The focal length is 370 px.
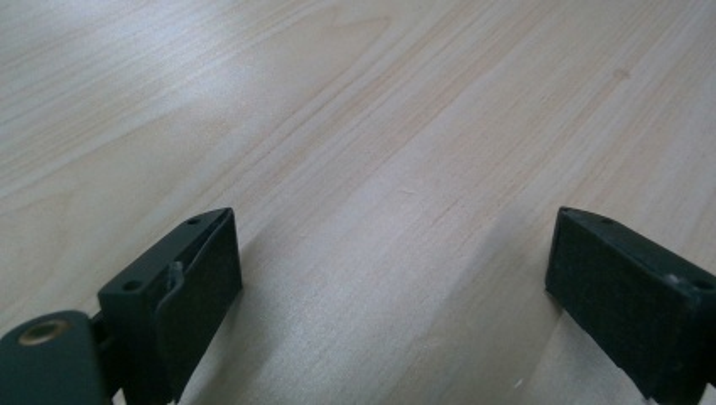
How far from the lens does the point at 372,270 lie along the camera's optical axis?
4.18 inches

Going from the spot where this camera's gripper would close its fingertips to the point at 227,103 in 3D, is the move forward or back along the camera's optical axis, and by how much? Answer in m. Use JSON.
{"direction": "forward", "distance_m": 0.021}

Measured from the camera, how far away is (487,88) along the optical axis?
138 mm

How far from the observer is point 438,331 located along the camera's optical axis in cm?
9.9

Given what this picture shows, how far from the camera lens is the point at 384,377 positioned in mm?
94

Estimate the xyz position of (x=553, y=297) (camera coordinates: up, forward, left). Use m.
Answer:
(-0.027, 0.103, -0.055)

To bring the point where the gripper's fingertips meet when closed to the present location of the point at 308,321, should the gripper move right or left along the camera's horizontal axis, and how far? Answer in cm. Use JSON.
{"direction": "left", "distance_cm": 2.3}

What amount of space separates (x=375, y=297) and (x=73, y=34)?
0.16 m

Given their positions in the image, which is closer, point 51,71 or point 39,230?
point 39,230

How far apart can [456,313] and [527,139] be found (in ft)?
0.22

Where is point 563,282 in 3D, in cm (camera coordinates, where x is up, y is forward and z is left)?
(-1.9, 8.5, -4.8)

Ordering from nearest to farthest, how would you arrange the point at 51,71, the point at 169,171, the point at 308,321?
the point at 308,321, the point at 169,171, the point at 51,71

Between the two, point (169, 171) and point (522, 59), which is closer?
point (169, 171)

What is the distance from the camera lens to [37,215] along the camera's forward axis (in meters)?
0.11

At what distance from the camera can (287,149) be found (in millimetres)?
125

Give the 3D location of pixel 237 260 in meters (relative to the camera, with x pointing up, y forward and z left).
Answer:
(-0.015, 0.096, 0.032)

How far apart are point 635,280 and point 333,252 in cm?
7.2

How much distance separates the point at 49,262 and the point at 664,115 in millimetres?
210

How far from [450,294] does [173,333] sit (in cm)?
7.1

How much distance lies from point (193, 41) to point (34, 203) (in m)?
0.08

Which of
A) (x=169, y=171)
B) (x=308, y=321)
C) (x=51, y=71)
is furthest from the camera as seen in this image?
(x=51, y=71)

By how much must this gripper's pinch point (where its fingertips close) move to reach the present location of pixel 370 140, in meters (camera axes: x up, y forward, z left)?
(0.029, 0.014, 0.005)

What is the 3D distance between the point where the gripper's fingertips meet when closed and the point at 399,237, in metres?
0.005

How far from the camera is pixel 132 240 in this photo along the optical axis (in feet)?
0.36

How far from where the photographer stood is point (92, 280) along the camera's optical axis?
10.4 cm

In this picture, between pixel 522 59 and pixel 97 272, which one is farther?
pixel 522 59

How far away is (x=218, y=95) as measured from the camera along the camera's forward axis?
0.14 meters
